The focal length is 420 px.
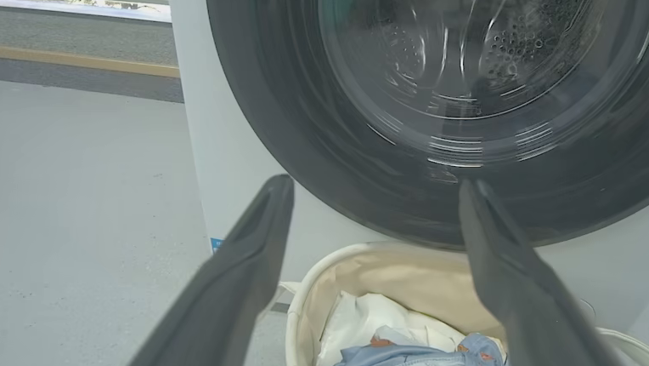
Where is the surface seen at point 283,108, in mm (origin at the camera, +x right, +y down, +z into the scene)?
(-42, -73, 420)

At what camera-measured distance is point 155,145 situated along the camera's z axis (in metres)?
1.067

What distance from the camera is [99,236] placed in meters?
0.814

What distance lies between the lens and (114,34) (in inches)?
51.89

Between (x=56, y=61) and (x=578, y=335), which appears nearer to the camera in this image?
(x=578, y=335)

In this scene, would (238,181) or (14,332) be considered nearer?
(238,181)

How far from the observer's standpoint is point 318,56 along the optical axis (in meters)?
0.410

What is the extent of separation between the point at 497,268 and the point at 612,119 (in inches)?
14.36

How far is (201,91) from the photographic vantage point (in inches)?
18.16

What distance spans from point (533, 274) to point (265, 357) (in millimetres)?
590

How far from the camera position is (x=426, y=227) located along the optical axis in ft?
1.478

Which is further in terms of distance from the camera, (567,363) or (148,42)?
(148,42)

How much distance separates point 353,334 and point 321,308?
0.181 feet

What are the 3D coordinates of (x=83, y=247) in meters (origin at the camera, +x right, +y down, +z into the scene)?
(-0.412, 0.109, 0.793)

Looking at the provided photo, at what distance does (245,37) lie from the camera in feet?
1.252

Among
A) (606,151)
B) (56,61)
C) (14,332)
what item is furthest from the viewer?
(56,61)

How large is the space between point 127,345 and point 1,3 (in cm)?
136.6

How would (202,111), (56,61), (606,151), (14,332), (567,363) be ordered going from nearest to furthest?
(567,363) → (606,151) → (202,111) → (14,332) → (56,61)

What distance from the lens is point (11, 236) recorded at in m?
0.812

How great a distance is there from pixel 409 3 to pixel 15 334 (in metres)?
0.683

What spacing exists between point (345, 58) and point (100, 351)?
51.7 cm

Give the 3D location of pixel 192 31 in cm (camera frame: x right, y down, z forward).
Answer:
(-13.1, -14.9, 42.5)

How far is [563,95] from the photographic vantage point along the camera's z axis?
384 millimetres
